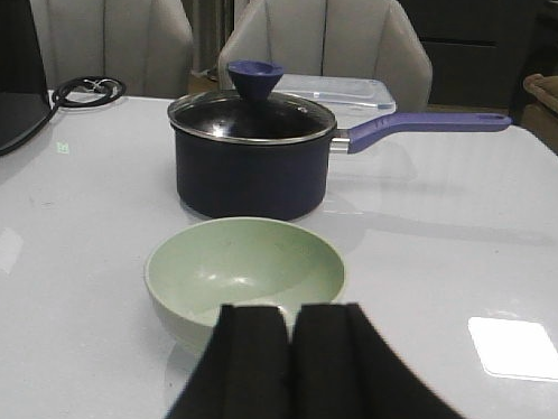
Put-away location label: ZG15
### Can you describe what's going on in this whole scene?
A light-coloured table holds a pale green bowl and, behind it, a dark pot with a glass lid and a purple handle. A clear plastic container and a black cable are further back, with light padded seats beyond the table. Dark gripper fingers reach in from the bottom edge.

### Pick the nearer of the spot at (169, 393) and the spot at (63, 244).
spot at (169, 393)

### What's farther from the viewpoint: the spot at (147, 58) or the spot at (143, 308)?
spot at (147, 58)

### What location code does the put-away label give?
ZG15

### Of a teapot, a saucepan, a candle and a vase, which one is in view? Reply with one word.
Saucepan

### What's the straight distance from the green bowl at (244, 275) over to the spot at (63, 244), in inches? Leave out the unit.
6.8

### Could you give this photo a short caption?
A pale green bowl sits in front of a dark lidded pot on a white table.

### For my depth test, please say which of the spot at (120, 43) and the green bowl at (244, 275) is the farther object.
spot at (120, 43)

